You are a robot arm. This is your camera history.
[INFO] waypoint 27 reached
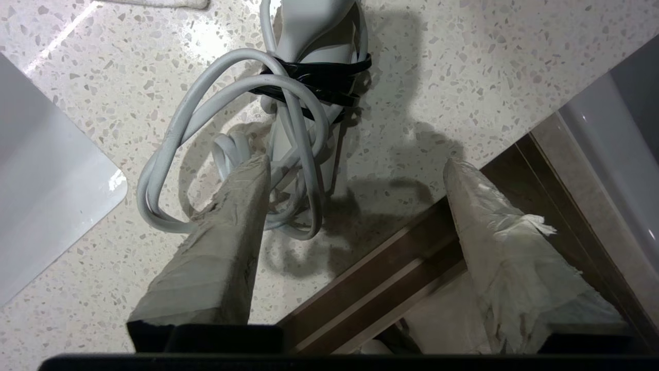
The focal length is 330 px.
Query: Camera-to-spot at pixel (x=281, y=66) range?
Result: 0.151 meters
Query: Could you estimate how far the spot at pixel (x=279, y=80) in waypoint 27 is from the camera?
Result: 0.146 meters
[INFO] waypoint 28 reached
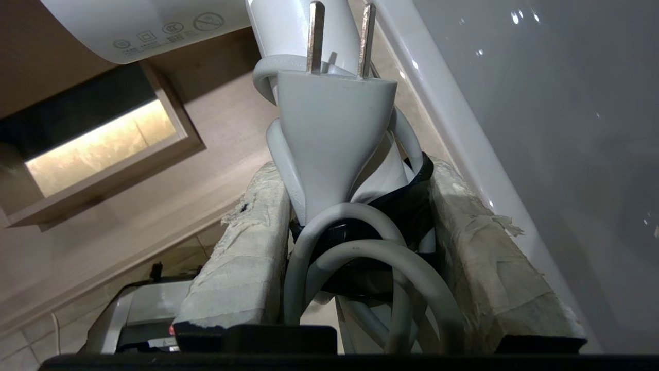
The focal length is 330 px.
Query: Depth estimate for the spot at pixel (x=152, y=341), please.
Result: 0.780 meters
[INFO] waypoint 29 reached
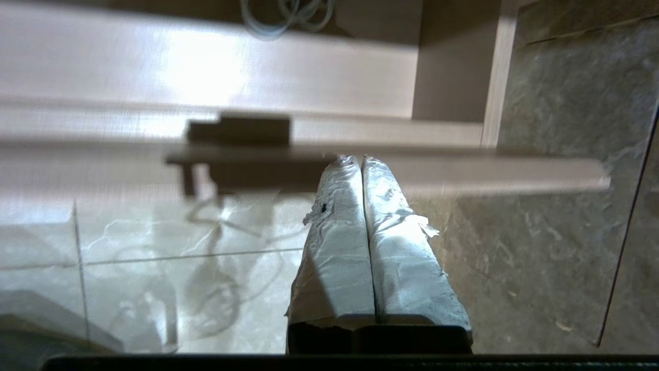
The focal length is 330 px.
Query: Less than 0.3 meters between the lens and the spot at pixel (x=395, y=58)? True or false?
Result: false
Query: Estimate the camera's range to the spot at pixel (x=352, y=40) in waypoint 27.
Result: 0.165 meters
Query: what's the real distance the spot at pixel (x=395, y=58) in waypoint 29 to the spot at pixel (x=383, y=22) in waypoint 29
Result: 0.040 meters
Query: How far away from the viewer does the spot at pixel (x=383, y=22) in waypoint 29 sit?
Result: 0.351 meters
